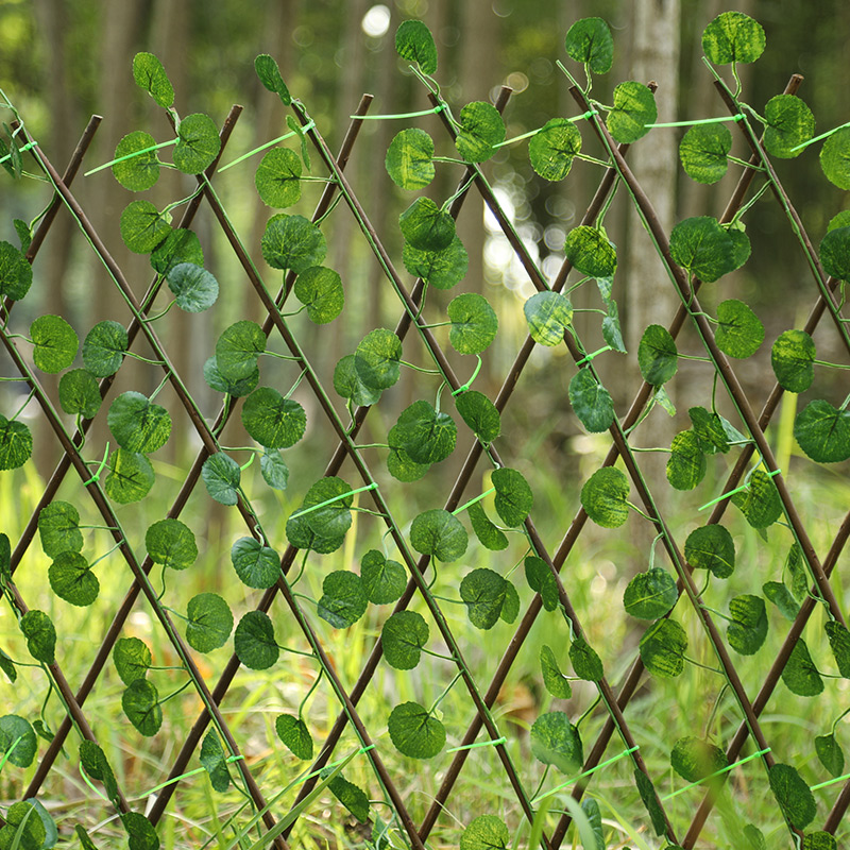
Input: How far apart are the artificial green leaf near (557, 742) and the point at (274, 572) in real space, point to point? Use inches.
Output: Approximately 11 inches
Input: what is distance of the artificial green leaf near (557, 742) to the camera
Use inches.
Output: Approximately 45 inches
Input: From the point at (376, 369), how far is the point at (235, 381)? Use inches.
Output: Approximately 5 inches
Input: What's the z-distance of the point at (235, 381) from the camera? Use inches.
Output: Approximately 45 inches
Input: What's the z-distance of the point at (376, 369) from the camera? Use inches.
Output: Approximately 44 inches
Input: camera to the point at (274, 572) distance pls
Use inches.
Output: Approximately 45 inches
